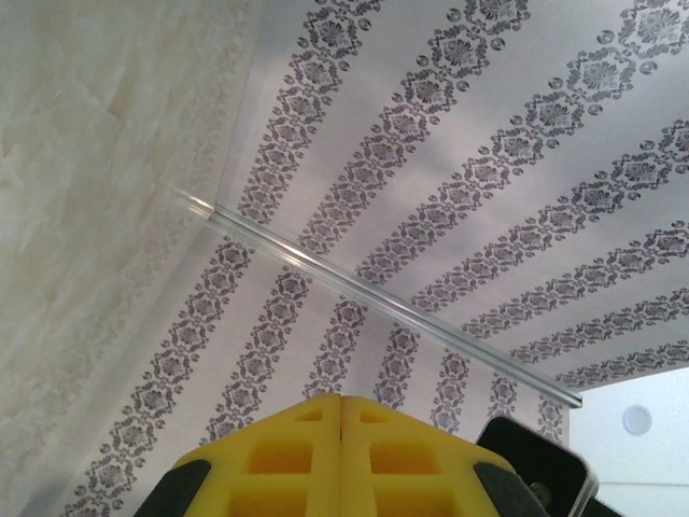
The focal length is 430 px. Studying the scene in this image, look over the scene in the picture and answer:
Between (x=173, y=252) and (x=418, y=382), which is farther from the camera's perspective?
(x=418, y=382)

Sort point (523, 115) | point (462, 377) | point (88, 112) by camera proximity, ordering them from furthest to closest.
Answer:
point (462, 377) > point (523, 115) > point (88, 112)

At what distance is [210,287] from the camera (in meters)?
0.804

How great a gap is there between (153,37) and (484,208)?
518 mm

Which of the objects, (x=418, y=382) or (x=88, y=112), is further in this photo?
(x=418, y=382)

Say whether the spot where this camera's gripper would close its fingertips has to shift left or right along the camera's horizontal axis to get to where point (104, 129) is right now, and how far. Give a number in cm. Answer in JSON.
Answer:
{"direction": "left", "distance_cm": 13.6}

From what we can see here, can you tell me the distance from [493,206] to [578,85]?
0.686ft

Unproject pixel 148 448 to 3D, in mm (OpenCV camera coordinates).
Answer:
(-298, 293, 660)

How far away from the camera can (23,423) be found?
14.28 inches

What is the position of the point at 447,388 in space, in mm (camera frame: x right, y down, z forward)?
(237, 272, 911)

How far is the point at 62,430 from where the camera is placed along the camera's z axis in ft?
1.696

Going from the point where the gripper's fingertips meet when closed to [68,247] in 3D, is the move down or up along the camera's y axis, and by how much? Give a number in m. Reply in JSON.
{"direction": "up", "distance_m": 0.044}

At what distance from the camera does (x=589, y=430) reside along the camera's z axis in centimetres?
186.9

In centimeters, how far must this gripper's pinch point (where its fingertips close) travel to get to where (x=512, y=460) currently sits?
11.9

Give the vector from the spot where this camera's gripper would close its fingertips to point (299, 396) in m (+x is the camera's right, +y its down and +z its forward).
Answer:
(-0.070, 0.216, 0.692)

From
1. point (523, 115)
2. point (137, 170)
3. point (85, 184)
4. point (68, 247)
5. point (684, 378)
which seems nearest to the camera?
point (85, 184)

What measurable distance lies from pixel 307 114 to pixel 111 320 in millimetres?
367

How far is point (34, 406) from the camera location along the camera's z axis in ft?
1.213

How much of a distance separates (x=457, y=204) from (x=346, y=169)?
0.588 feet

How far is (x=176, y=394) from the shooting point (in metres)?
0.707

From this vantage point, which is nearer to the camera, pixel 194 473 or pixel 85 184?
pixel 194 473

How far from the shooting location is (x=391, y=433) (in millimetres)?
73

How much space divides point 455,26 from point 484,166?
19.6 centimetres

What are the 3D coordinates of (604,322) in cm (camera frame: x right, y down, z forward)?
(49.4, 11.2, 77.6)

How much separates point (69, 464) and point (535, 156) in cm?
77.9

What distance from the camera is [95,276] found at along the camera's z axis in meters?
0.353

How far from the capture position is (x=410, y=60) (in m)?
0.487
